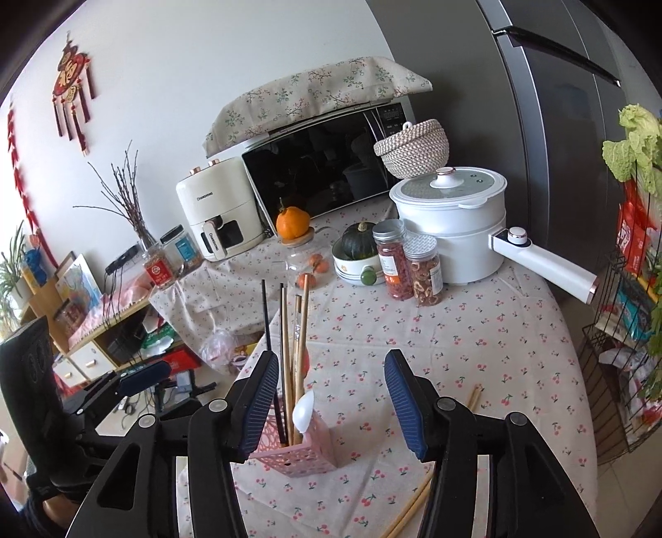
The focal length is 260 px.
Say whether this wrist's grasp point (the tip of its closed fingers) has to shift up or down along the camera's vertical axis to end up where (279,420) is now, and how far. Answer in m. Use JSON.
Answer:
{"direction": "down", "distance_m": 0.114}

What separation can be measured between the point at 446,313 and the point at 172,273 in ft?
2.691

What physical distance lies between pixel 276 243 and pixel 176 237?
0.347 metres

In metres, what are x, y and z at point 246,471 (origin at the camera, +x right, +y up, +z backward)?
(-0.127, -0.264, -0.289)

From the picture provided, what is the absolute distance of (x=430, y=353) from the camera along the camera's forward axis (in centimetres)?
36.7

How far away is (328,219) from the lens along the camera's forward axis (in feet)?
2.359

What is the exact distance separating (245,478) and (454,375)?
0.338 meters

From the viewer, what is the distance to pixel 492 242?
0.371 meters

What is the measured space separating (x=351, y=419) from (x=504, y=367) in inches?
9.14

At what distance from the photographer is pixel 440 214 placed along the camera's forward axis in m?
0.368

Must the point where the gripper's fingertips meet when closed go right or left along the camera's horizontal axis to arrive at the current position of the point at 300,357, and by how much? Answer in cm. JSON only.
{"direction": "left", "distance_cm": 3.3}

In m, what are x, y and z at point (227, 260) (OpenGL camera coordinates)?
(-0.329, 0.097, -0.746)

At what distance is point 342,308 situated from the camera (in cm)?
52.3

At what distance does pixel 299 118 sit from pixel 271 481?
2.349 ft

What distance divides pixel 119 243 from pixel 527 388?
56.96 inches

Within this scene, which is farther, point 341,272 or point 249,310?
point 249,310

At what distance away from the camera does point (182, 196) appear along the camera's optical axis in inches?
25.22

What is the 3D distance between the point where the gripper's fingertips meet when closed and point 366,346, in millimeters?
306

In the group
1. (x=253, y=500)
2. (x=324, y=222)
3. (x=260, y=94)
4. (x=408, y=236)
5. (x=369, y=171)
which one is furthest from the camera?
(x=324, y=222)

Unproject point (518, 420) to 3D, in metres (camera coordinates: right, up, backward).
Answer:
(0.065, -0.045, -0.063)

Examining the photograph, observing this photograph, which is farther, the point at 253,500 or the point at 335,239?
the point at 335,239

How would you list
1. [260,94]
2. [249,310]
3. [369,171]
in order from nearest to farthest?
[260,94]
[369,171]
[249,310]

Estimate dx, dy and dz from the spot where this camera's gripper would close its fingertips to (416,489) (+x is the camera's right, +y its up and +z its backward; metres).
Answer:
(0.093, -0.188, -0.084)

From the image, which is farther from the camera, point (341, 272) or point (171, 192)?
point (171, 192)

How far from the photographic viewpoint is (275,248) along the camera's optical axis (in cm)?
74.5

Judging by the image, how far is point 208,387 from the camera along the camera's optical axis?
2.734ft

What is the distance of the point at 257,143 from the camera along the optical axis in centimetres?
54.6
